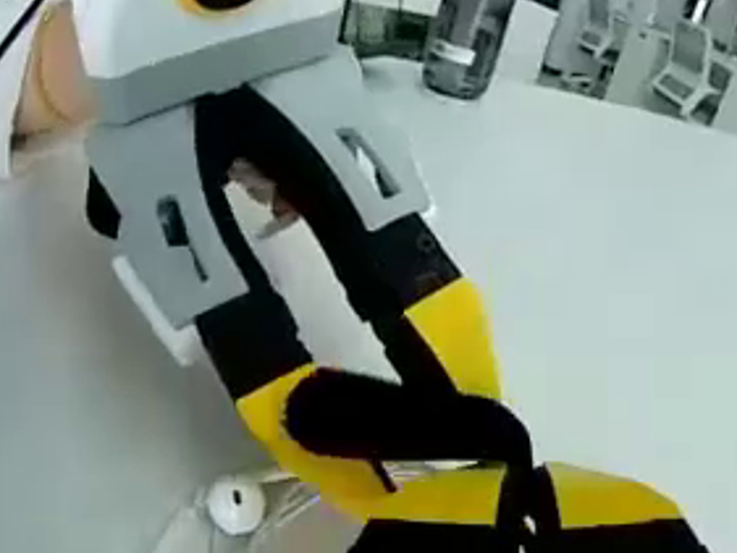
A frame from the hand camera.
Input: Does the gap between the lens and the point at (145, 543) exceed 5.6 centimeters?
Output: yes
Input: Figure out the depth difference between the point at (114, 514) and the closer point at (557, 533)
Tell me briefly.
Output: 5.3 centimeters.
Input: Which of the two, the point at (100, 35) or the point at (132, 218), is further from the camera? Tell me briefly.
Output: That's the point at (132, 218).
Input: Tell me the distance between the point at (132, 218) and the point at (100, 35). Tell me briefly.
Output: Roughly 4.8 centimeters.
